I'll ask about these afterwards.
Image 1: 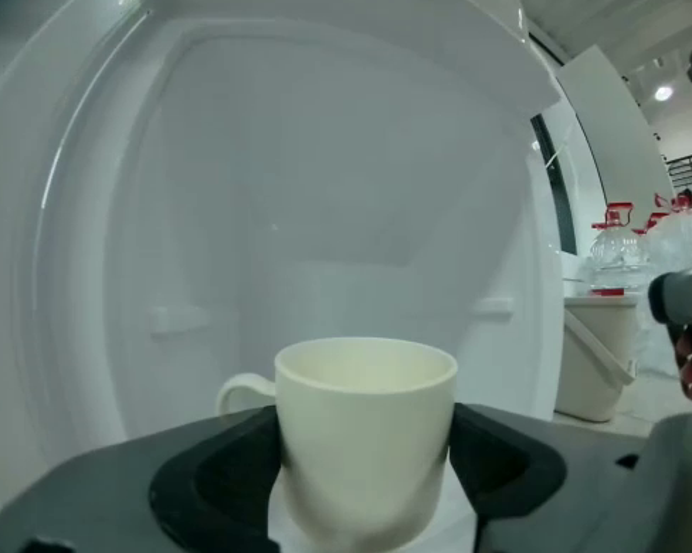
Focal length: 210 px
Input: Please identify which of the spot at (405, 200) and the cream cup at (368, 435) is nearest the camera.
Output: cream cup at (368, 435)
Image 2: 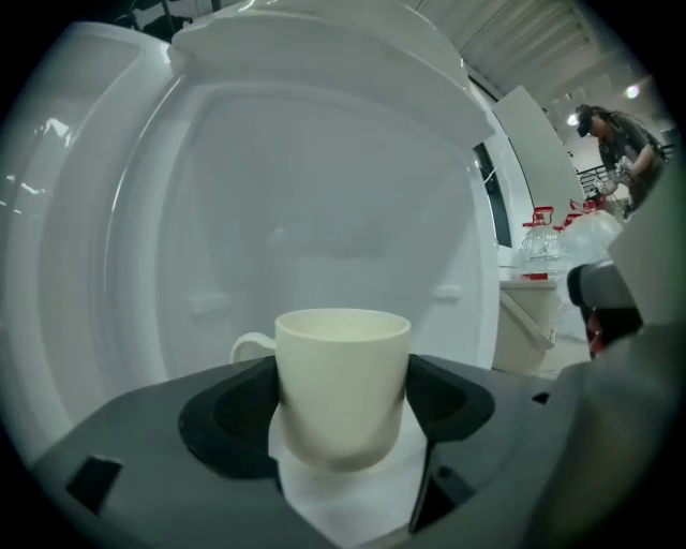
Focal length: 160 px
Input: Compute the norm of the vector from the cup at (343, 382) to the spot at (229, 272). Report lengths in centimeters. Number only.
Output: 22.8
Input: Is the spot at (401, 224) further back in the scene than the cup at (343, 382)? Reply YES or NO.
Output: YES
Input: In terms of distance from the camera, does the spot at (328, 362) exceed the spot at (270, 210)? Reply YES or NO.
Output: NO
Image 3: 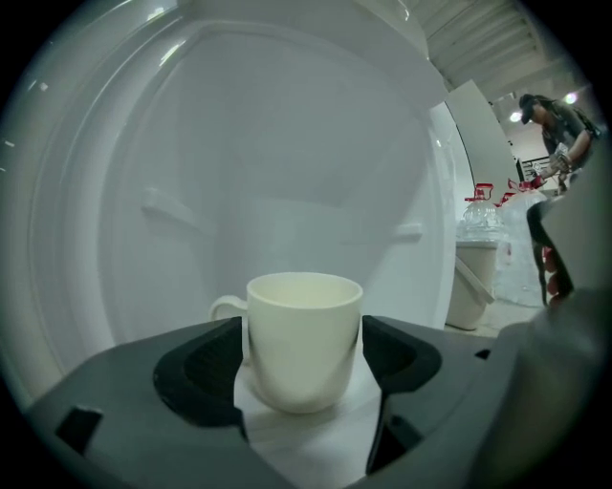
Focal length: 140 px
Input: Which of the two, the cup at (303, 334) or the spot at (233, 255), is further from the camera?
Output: spot at (233, 255)
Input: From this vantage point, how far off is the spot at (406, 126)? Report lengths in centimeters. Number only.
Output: 12.2
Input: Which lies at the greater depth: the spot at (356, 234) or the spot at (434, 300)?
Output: spot at (356, 234)
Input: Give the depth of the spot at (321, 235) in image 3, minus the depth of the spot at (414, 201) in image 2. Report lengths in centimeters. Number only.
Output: 4.6
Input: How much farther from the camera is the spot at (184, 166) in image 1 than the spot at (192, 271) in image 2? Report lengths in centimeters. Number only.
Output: 4.3
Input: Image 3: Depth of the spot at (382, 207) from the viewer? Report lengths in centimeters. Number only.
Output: 17.0
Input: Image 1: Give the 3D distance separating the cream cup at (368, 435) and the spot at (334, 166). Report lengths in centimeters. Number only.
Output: 24.9
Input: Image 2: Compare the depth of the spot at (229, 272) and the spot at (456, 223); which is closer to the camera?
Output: spot at (456, 223)
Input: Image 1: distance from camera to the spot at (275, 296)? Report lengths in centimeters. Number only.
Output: 22.9
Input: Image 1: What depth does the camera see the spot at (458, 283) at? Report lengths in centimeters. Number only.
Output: 18.5
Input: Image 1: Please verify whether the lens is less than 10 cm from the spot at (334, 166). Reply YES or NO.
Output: NO
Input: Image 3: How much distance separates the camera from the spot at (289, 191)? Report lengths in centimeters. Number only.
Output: 21.5
